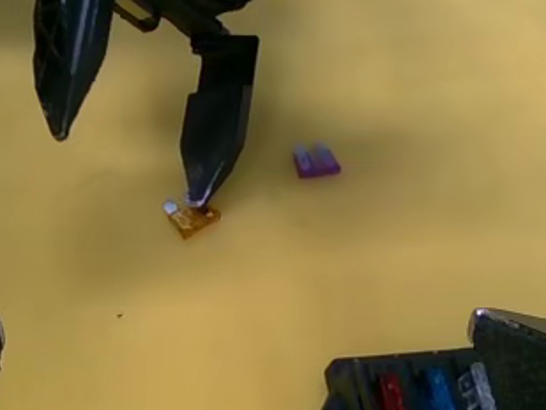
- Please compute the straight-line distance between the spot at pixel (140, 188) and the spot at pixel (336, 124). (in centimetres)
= 9.7
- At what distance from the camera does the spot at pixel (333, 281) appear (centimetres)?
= 27.7
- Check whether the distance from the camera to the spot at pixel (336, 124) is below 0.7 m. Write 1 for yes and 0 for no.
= 1
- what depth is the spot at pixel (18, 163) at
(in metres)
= 0.280
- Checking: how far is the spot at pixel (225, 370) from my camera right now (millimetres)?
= 245
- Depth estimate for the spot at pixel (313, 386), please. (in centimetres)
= 24.8
